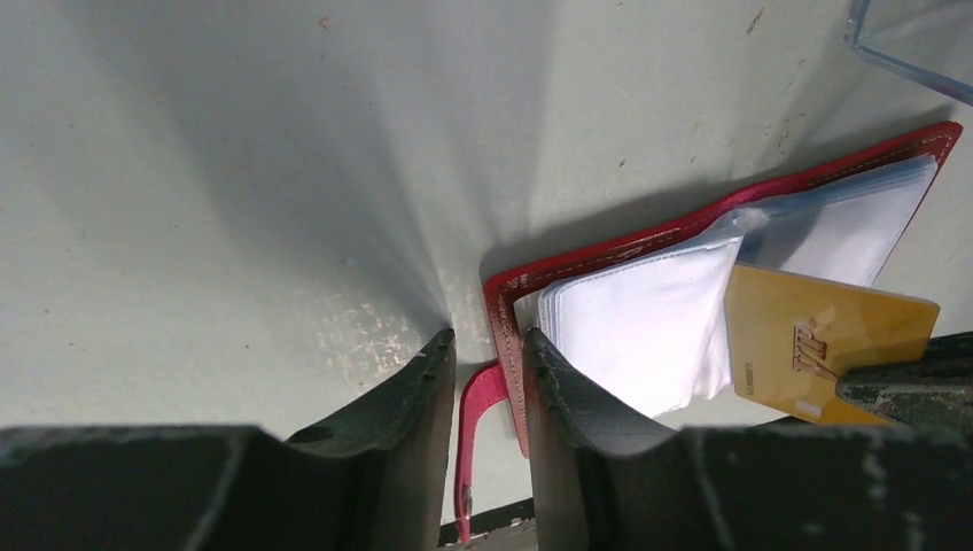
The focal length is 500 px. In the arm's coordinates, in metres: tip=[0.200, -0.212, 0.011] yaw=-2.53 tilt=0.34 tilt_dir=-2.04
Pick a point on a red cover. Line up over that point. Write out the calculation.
Red cover: pixel (931, 140)
Going straight down, the gripper lands at: (480, 329)
Gap right in the image ≈ 0.147 m
Gap up in the image ≈ 0.043 m
Image right, in the arm's axes = (cos(yaw), sin(yaw)) = (cos(-2.53), sin(-2.53)) = (-0.819, -0.574)
Image up, in the arm's axes = (-sin(yaw), cos(yaw)) = (0.574, -0.819)
Move = gap right × image right + gap up × image up = 0.147 × (-0.819, -0.574) + 0.043 × (0.574, -0.819) = (-0.096, -0.120) m
New position = tip + move = (0.200, -0.212) + (-0.096, -0.120) = (0.104, -0.332) m
Distance to move = √((-0.096)² + (-0.120)²) = 0.154 m
Lined up before moving (within 0.02 m)? 0.154 ≥ 0.02, so no
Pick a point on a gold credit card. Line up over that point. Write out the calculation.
Gold credit card: pixel (816, 327)
Going straight down, the gripper lands at: (480, 329)
Gap right in the image ≈ 0.104 m
Gap up in the image ≈ -0.005 m
Image right, in the arm's axes = (cos(yaw), sin(yaw)) = (cos(-2.53), sin(-2.53)) = (-0.819, -0.574)
Image up, in the arm's axes = (-sin(yaw), cos(yaw)) = (0.574, -0.819)
Move = gap right × image right + gap up × image up = 0.104 × (-0.819, -0.574) + (-0.005) × (0.574, -0.819) = (-0.088, -0.056) m
New position = tip + move = (0.200, -0.212) + (-0.088, -0.056) = (0.112, -0.268) m
Distance to move = √((-0.088)² + (-0.056)²) = 0.104 m
Lined up before moving (within 0.02 m)? 0.104 ≥ 0.02, so no
